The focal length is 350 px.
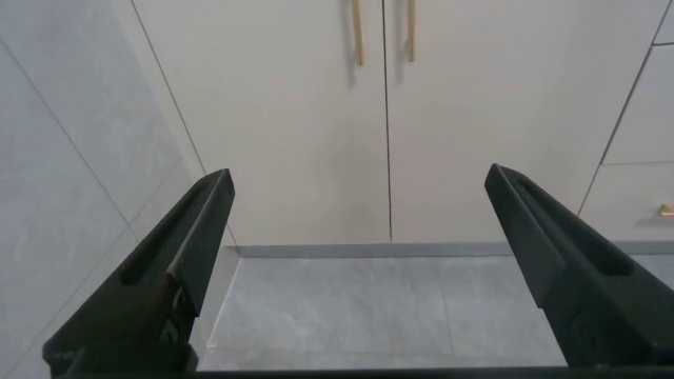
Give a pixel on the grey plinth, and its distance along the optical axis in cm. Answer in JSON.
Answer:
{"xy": [369, 251], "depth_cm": 96.4}

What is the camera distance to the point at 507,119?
2.090 ft

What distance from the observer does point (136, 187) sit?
596 millimetres

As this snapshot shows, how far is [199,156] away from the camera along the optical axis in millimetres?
730

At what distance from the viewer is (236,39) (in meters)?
0.576

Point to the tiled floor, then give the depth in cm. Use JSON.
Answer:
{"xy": [348, 306], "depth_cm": 86.1}

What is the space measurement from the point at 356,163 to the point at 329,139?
0.266ft

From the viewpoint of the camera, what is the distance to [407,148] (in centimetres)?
69.6

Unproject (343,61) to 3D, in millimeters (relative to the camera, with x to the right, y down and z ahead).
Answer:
(11, -228, 591)

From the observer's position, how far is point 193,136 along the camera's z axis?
699 millimetres

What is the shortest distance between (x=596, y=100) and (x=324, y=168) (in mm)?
519

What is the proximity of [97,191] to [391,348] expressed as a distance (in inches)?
25.80

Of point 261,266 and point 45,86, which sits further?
point 261,266

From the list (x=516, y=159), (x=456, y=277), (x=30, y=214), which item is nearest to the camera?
(x=30, y=214)

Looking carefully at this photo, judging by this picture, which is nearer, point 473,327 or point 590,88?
point 590,88

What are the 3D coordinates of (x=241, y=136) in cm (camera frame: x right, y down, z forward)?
(-19.5, -11.6, 69.5)

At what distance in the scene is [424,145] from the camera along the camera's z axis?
688 millimetres

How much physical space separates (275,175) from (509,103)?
486 mm

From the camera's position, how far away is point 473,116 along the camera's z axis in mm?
640
